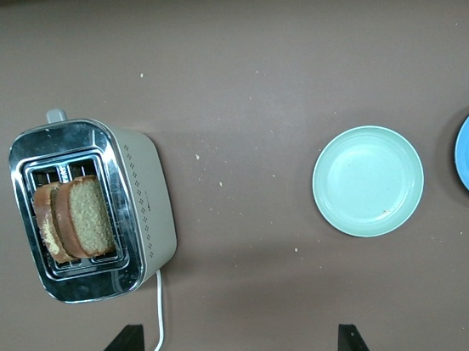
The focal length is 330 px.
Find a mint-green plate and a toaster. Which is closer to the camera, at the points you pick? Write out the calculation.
Mint-green plate: pixel (368, 175), depth ≈ 60.2 cm
Toaster: pixel (62, 150), depth ≈ 43.2 cm
Comparison: 43.2 < 60.2
Answer: toaster
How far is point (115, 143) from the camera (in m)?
0.439
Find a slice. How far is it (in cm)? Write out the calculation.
Position in the image: (83, 220)
Edges: (72, 180), (92, 256)
Size in pixels = √((92 - 72)² + (256 - 180)²) = 79 px
Real size ≈ 10.1 cm
Depth = focal length × real size / size in pixels = 330 × 10.1 / 79 = 42.2 cm
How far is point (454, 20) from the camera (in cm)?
57.3
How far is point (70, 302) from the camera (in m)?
0.461
